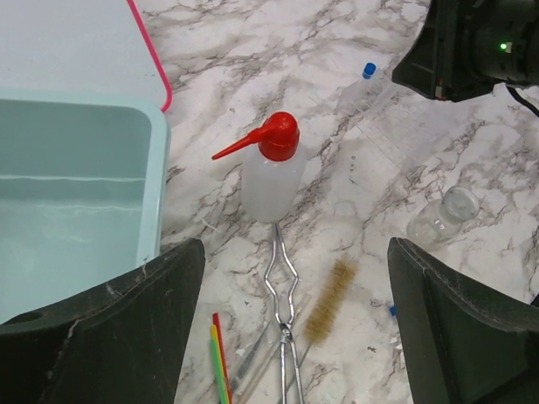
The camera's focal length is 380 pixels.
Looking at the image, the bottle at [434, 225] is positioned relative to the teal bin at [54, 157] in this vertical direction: down.
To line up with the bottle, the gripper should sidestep right.
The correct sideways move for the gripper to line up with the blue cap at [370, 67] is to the right.
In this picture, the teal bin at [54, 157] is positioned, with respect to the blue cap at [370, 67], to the left.
